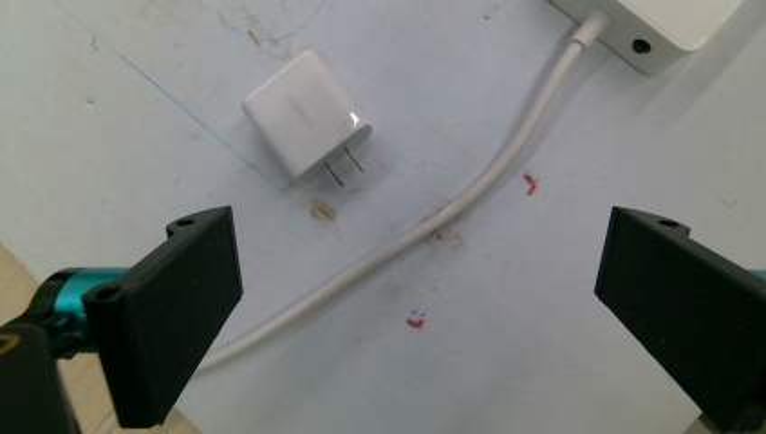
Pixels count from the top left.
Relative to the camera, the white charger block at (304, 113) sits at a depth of 0.190 m.
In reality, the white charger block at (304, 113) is 0.045 m wide.
